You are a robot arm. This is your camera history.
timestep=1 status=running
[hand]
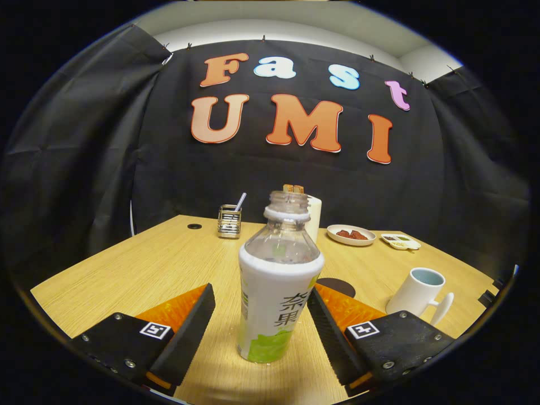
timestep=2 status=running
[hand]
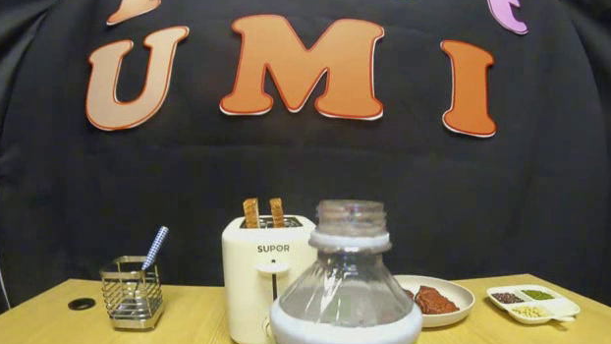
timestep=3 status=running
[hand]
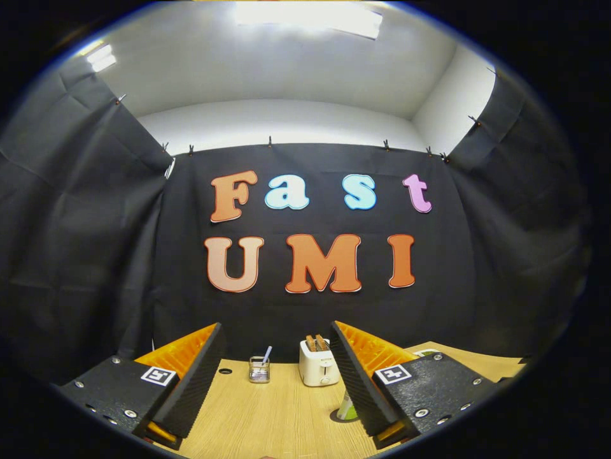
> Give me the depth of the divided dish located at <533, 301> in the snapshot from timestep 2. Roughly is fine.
40 cm
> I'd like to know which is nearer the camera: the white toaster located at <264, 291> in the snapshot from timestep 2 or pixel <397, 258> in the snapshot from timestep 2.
the white toaster located at <264, 291> in the snapshot from timestep 2
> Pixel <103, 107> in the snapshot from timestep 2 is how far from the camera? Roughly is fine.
65 cm
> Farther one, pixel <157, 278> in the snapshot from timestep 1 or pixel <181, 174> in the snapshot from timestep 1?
pixel <181, 174> in the snapshot from timestep 1
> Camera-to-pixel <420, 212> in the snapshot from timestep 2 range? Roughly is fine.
67 cm
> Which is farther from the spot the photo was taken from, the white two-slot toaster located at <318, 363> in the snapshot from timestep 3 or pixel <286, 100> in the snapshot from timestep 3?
pixel <286, 100> in the snapshot from timestep 3
